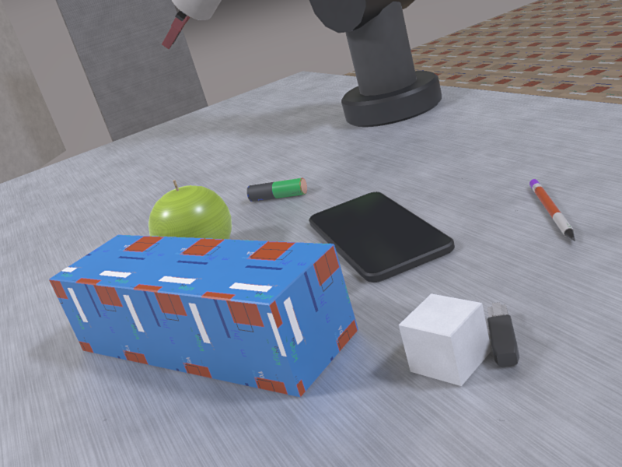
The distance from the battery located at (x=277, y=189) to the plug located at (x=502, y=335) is 38.2 centimeters.
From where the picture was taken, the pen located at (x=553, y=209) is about 52.7 centimeters away.
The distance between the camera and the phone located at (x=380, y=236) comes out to 56.6 centimeters.
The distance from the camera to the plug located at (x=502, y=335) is 39.4 centimeters.
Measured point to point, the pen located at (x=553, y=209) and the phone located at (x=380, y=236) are 13.7 centimeters apart.
